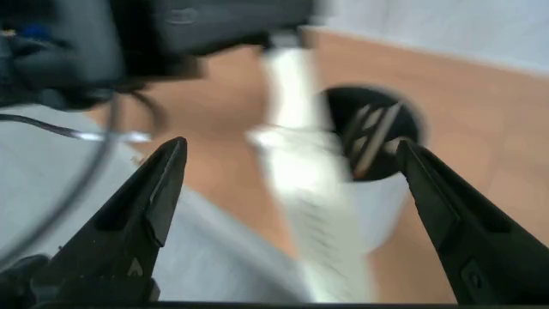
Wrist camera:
What's the depth of the surface at [457, 27] in this frame? Answer: ~0.578 m
So how far is the holder near [385, 206] from the surface at [541, 164]? Answer: ~0.368 m
Has the holder near [385, 206] got more than 0.4 m of space between it and the camera? Return a boolean. Answer: False
Depth-wise, which is further back, the surface at [527, 74] or the surface at [344, 146]? Answer: The surface at [527, 74]
Checking: how far is the surface at [368, 90] from my camera right now? Answer: ~0.329 m
What's the as-the-crow-flies distance from the surface at [544, 146] to the surface at [527, 74]? Answer: ~0.174 m
Depth reading at the surface at [544, 146]? Answer: ~0.483 m
